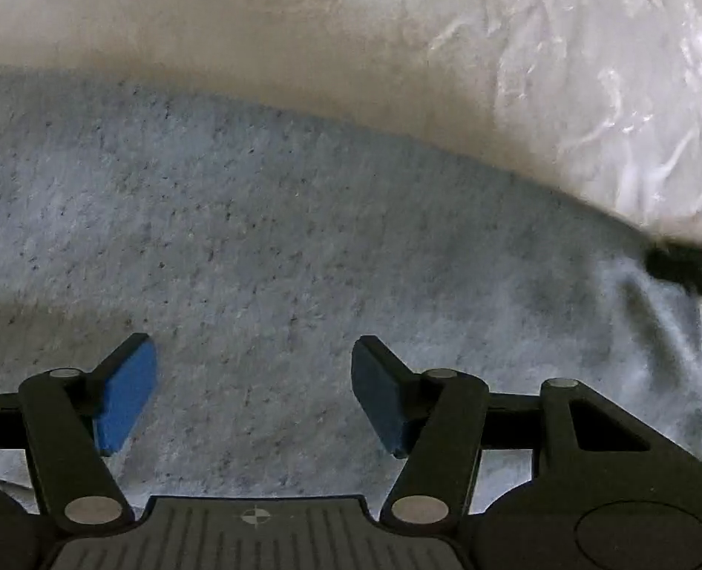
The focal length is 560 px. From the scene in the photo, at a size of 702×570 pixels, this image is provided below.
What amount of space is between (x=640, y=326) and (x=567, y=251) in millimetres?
62

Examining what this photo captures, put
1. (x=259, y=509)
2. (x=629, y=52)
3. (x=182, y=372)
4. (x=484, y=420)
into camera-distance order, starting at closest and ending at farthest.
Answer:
1. (x=259, y=509)
2. (x=484, y=420)
3. (x=182, y=372)
4. (x=629, y=52)

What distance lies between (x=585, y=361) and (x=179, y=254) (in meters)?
0.209

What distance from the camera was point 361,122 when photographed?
0.274 meters

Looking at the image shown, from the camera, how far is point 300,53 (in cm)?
27.7

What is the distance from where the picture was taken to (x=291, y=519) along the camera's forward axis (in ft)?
0.211

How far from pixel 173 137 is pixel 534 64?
0.214 meters

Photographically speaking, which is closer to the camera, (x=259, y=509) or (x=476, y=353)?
(x=259, y=509)

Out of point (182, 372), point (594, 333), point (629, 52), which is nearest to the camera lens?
point (182, 372)

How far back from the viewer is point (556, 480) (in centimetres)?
7.1

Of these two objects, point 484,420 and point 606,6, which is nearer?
point 484,420

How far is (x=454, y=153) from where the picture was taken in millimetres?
281

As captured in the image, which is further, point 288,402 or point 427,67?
point 427,67

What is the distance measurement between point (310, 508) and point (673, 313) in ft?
0.967

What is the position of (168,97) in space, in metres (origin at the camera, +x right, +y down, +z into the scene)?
(-0.090, -0.094, 0.257)

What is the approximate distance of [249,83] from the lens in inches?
10.54

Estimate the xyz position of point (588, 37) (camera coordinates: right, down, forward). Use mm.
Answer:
(164, -156, 320)

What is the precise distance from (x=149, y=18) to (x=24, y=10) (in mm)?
79

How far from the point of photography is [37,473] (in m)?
0.065

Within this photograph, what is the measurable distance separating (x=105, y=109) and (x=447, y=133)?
0.580 ft

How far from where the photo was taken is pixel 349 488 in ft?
0.767

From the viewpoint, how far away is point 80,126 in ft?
0.804

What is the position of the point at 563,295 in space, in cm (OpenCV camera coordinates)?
(11.1, 0.7, 27.7)
